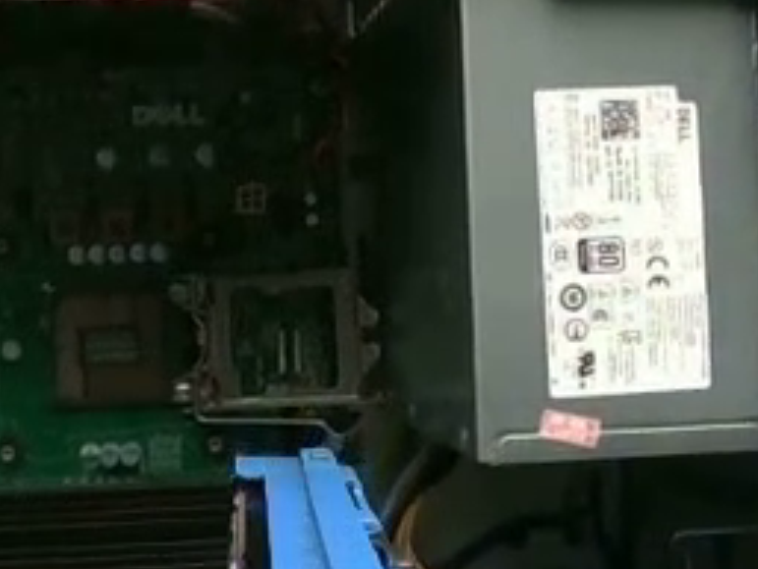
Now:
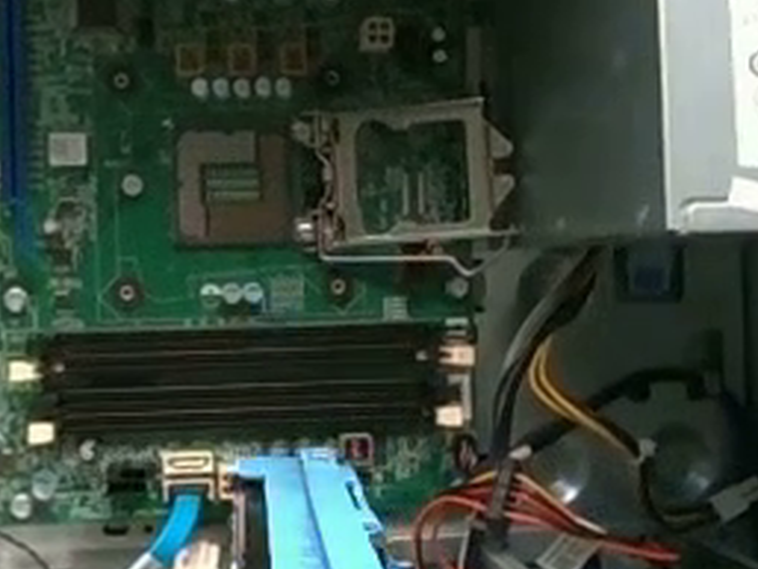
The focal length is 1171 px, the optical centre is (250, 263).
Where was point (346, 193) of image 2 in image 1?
[221, 357]
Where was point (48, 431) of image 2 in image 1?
out of view
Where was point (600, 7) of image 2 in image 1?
[433, 218]
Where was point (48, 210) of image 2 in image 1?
out of view
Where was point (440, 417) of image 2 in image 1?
out of view
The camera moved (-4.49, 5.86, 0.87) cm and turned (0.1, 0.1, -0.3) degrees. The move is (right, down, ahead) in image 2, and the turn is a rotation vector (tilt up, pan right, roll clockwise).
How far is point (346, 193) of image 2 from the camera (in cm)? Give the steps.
Same point in image 1: (221, 357)
Lens distortion: small
With the camera's turn undone = (221, 357) rotated by (-0.1, -0.1, 0.3) degrees = (218, 359)
Shift in y = 359 - 193 = 166 px
Pixels from centre = 359 - 263 = 96 px
Depth = (focal length · move down - pixels from centre · move ahead) / shift = (1171 · 5.86 - 96 · 0.87) / 166 = (6862.06 - 83.52) / 166 = 6778.54 / 166 = 40.8 cm
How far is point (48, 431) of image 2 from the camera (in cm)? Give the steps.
Same point in image 1: out of view, so can't triangulate
Depth ≈ 38.7 cm
